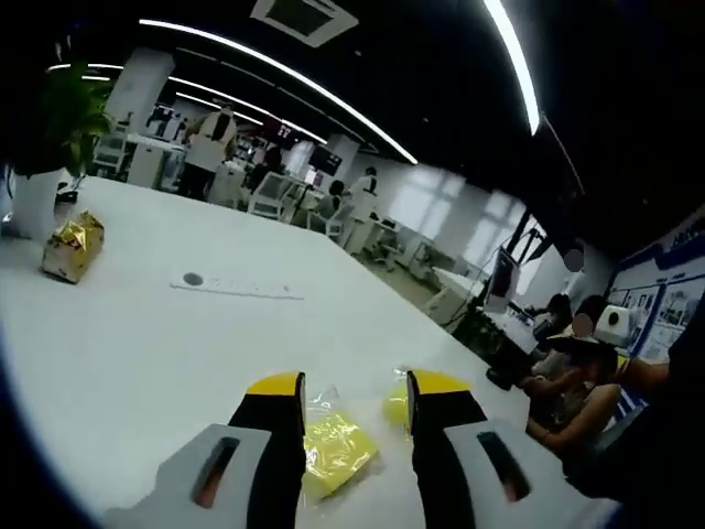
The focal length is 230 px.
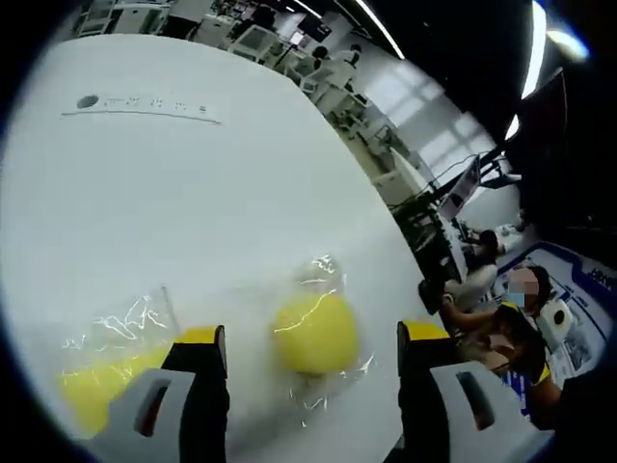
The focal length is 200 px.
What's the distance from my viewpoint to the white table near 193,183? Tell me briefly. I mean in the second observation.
Depth: 0.6 feet.

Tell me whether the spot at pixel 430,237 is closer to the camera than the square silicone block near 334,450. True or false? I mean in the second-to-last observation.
false

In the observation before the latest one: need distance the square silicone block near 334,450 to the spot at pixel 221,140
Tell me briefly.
Roughly 8.5 feet.

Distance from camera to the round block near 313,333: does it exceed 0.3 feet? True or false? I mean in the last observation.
true

